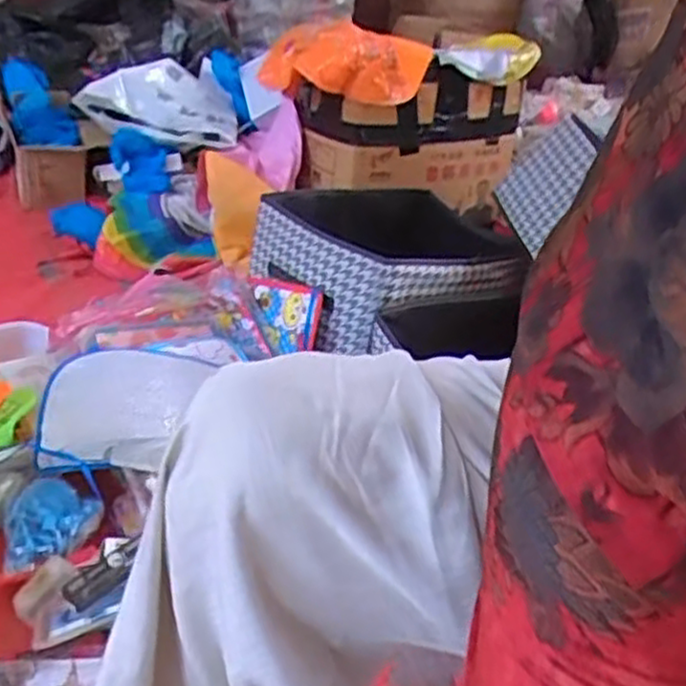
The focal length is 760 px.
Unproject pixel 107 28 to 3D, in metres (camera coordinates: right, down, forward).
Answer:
(-0.647, -0.865, 2.087)

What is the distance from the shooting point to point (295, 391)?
1.273 ft

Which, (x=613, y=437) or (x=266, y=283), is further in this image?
(x=266, y=283)

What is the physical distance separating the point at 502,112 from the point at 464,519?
4.539 feet

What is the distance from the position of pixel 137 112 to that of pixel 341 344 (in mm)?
883

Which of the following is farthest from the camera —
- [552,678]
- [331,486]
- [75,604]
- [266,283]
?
[266,283]

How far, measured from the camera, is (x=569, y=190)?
53.12 inches

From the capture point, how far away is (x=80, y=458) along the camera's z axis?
0.870 m

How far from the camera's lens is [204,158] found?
1.545 m

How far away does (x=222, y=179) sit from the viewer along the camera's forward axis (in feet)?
5.028

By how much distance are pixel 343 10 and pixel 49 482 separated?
7.130ft

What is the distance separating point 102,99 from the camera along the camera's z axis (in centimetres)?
162.5

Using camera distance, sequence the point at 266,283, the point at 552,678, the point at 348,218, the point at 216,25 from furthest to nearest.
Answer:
the point at 216,25, the point at 348,218, the point at 266,283, the point at 552,678

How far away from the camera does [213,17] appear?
241.4 cm

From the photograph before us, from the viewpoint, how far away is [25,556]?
0.812m

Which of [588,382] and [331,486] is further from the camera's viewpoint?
[331,486]

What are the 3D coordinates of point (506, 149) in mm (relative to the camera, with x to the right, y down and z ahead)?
(359, -424, 1659)

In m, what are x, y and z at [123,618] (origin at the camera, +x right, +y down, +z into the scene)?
(-0.128, 0.161, 0.447)

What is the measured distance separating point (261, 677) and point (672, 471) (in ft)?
0.962

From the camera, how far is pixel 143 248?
149.2 centimetres

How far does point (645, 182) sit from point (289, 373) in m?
0.259

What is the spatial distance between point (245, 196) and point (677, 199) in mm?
1449

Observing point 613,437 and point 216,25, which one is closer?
point 613,437
